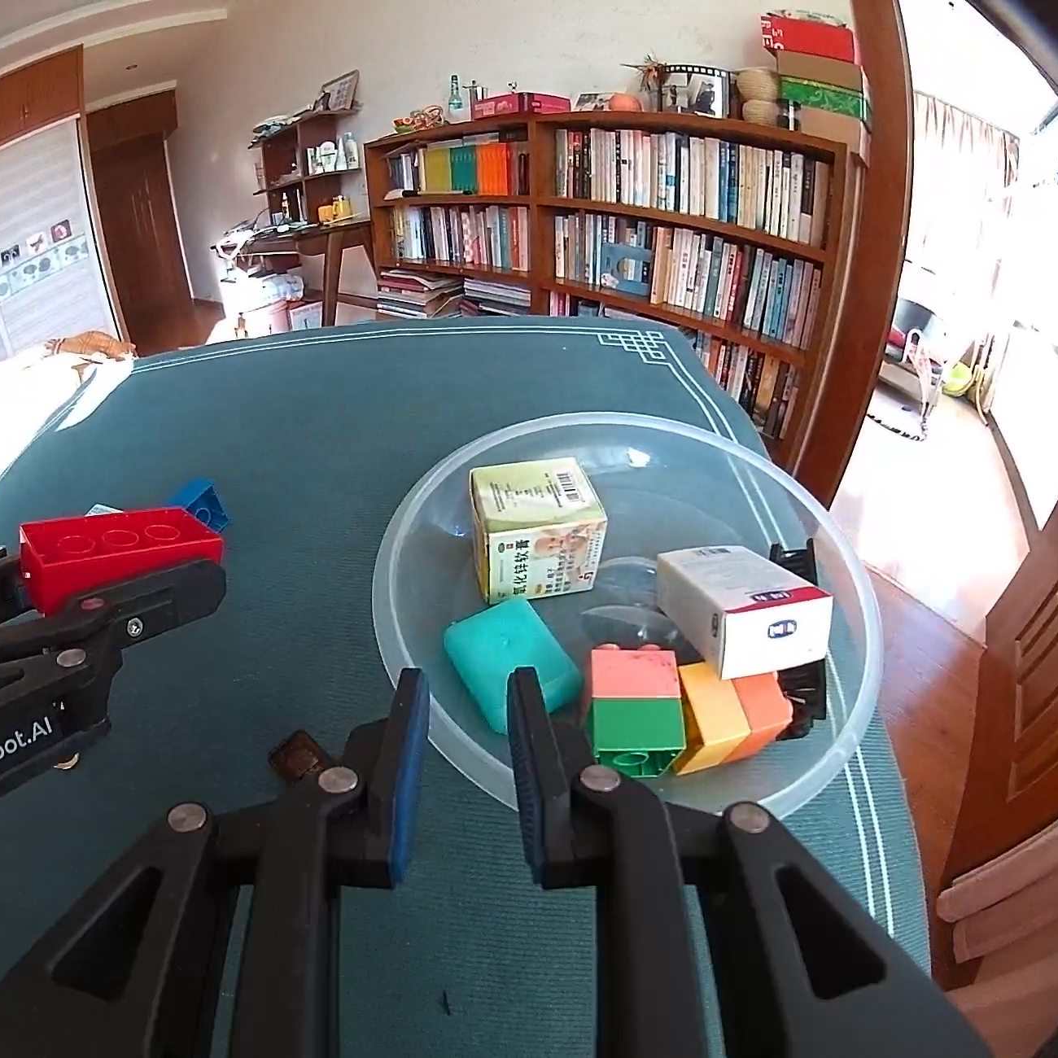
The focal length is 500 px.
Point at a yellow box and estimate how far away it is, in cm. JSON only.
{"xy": [539, 516], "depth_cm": 19.7}
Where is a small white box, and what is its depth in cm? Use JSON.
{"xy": [752, 618], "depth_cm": 14.0}
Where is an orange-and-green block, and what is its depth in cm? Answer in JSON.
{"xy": [635, 714], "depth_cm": 15.1}
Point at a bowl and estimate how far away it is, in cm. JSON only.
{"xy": [675, 487], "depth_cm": 26.3}
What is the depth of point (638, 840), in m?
0.062
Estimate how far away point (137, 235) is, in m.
3.155
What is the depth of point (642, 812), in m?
0.068
